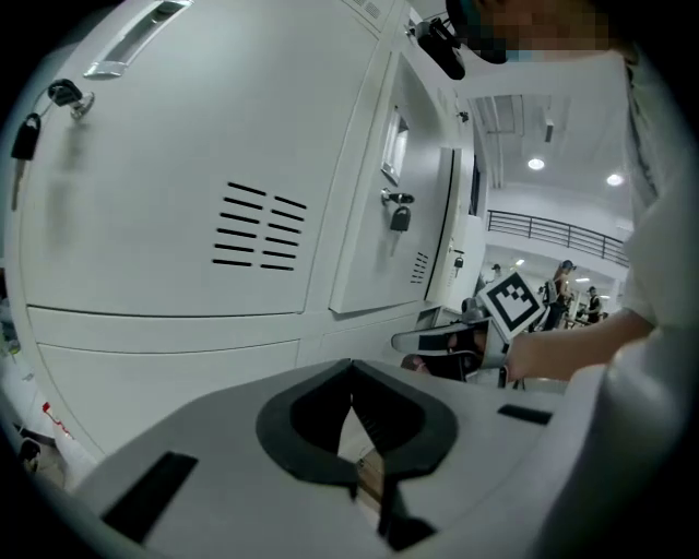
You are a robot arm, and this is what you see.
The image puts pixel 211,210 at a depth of 9 cm.
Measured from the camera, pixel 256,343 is 13 cm away.
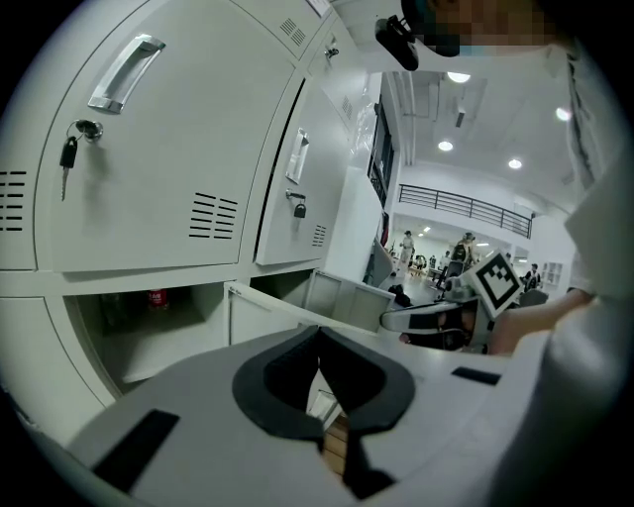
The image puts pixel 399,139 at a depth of 437 cm.
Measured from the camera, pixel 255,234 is 26 cm away.
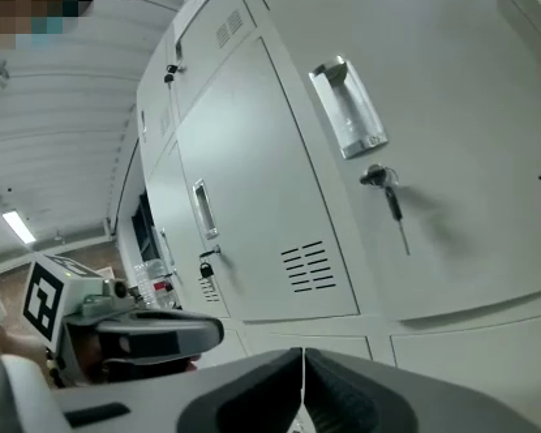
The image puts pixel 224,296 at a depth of 39 cm.
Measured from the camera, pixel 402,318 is 15 cm away.
